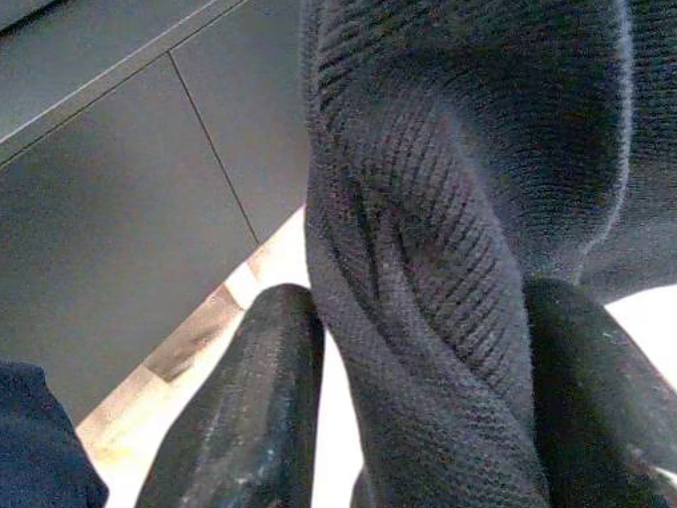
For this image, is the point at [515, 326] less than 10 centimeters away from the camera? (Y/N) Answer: Y
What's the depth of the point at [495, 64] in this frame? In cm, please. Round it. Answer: Close to 6 centimeters.
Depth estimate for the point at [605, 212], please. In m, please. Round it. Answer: Approximately 0.08 meters.
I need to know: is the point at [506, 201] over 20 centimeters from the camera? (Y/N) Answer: N
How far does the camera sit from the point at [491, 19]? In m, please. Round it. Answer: Depth: 0.06 meters.
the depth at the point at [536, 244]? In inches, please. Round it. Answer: About 3 inches from the camera.
